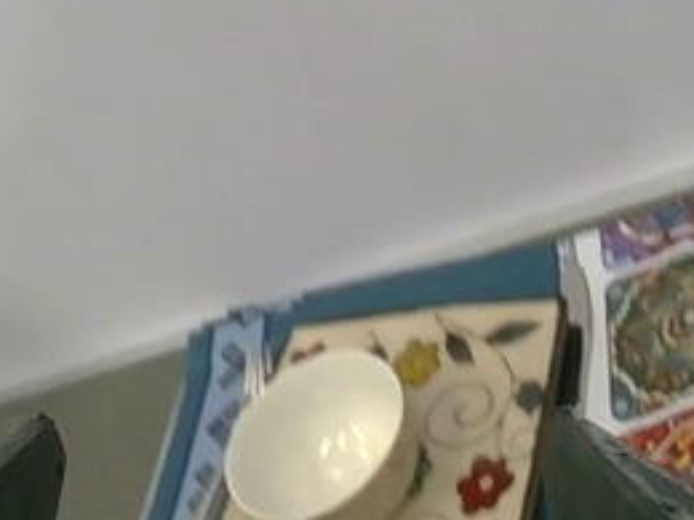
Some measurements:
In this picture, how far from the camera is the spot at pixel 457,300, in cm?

About 71.9 cm.

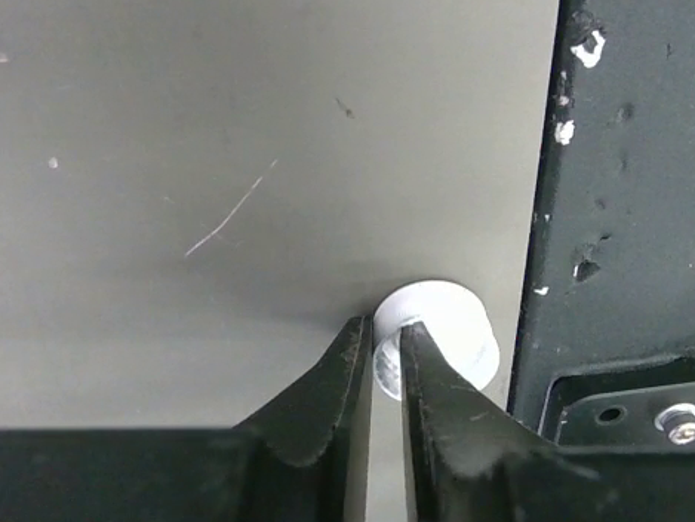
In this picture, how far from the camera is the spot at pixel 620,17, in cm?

About 10.2 cm.

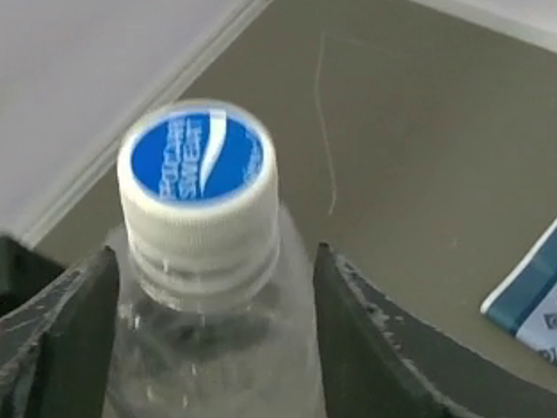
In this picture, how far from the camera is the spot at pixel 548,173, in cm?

About 64.2 cm.

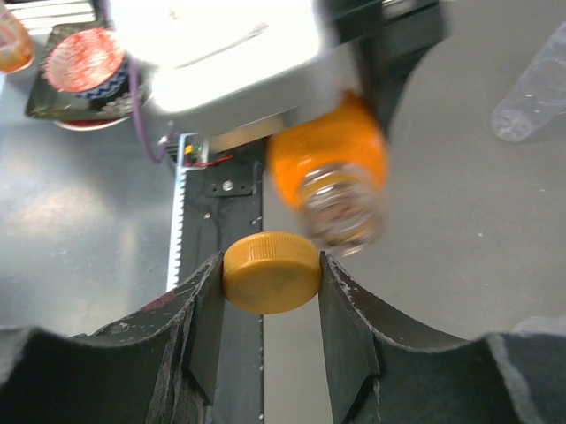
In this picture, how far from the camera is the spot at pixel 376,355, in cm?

About 6.8 cm.

